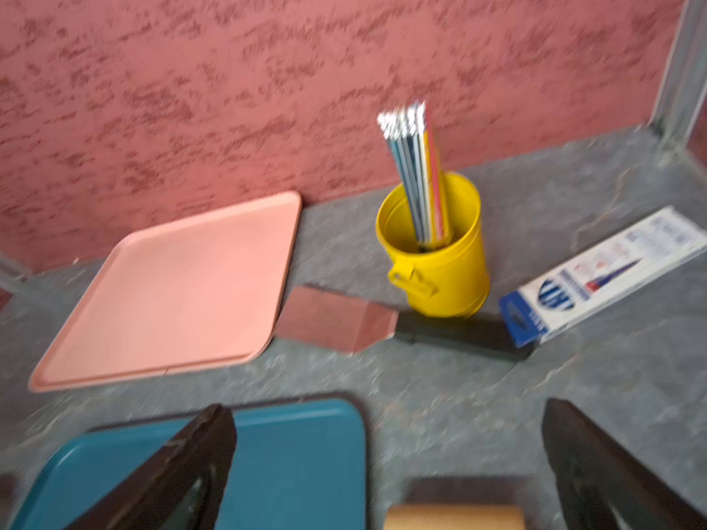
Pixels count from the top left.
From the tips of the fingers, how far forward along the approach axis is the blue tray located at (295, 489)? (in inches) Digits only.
4.1
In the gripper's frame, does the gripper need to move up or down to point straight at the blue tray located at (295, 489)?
down
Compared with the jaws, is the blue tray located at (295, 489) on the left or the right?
left
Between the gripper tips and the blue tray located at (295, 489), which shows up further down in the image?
the blue tray located at (295, 489)
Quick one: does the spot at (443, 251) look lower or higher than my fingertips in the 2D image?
higher
